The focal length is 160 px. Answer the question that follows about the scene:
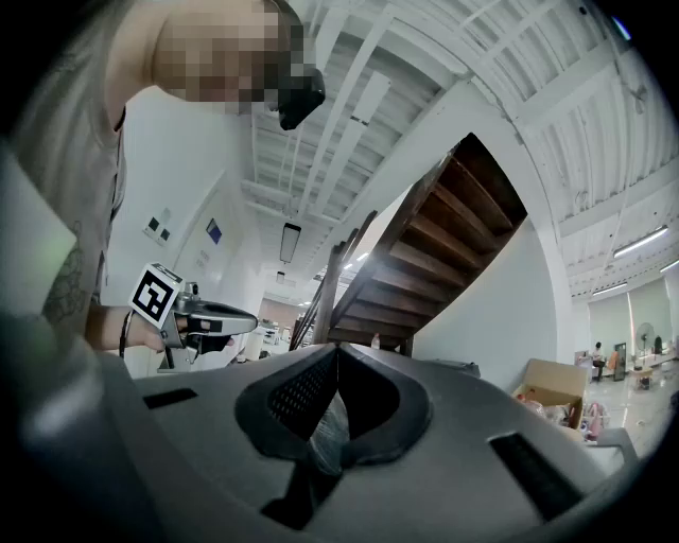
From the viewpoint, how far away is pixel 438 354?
1.674 m

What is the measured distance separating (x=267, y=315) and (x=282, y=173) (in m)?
4.185

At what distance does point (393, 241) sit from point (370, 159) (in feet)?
2.390

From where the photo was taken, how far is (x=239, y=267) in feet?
6.754

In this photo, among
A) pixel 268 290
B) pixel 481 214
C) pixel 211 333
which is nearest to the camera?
pixel 211 333

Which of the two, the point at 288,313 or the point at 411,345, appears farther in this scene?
the point at 288,313

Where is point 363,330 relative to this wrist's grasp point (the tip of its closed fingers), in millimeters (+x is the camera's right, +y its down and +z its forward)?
(293, 759, 1862)

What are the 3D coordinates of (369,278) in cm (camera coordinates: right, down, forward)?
(24.7, 9.6, 136.5)

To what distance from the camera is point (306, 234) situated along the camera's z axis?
2.495 metres

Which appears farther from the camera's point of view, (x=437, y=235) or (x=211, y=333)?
(x=437, y=235)

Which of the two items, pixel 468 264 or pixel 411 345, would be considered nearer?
pixel 468 264

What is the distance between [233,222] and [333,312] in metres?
1.486

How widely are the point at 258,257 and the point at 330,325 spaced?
2275 millimetres

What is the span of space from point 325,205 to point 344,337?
167.1 cm

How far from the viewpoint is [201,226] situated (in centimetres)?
88.9

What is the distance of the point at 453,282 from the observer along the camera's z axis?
5.047 feet

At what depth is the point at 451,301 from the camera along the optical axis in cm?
170.7

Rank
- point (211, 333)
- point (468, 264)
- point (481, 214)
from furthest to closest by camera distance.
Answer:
1. point (468, 264)
2. point (481, 214)
3. point (211, 333)

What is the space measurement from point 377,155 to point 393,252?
820mm

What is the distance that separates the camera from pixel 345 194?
1606 mm

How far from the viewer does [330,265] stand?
2.083 meters

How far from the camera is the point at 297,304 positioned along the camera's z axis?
15.485 ft

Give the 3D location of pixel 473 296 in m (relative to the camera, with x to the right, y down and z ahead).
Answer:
(1.490, 0.328, 1.485)

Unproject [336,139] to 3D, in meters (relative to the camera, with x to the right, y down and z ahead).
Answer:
(-0.033, -1.002, 1.060)

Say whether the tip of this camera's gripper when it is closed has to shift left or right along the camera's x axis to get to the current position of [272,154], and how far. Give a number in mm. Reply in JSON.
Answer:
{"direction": "left", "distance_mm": 616}

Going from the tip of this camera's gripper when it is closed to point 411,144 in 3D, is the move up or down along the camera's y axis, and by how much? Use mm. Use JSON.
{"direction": "up", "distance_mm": 797}

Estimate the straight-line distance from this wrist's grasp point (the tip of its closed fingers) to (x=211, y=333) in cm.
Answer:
20.3
